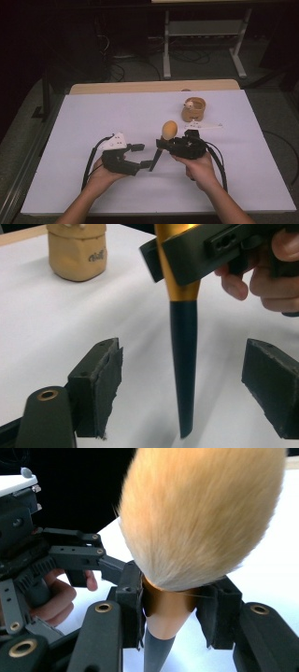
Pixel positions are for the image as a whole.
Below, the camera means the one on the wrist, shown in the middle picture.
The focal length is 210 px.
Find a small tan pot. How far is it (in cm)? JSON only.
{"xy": [76, 250], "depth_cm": 27.2}
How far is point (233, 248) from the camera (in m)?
0.107
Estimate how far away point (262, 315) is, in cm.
31.5
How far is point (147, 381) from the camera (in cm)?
20.0
